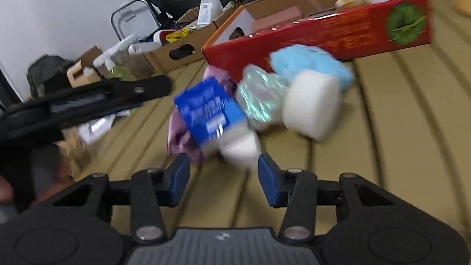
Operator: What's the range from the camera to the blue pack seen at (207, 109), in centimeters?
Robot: Around 24.6 centimeters.
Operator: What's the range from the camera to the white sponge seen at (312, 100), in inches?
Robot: I'd say 7.9 inches.
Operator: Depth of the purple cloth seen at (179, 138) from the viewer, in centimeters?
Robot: About 26.7 centimeters from the camera.
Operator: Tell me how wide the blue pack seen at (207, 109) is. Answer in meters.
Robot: Close to 0.053 meters.
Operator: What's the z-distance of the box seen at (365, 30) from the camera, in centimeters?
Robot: I'd estimate 26.3 centimeters.
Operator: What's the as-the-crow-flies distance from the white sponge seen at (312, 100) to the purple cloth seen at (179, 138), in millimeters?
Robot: Just about 145 millimeters.
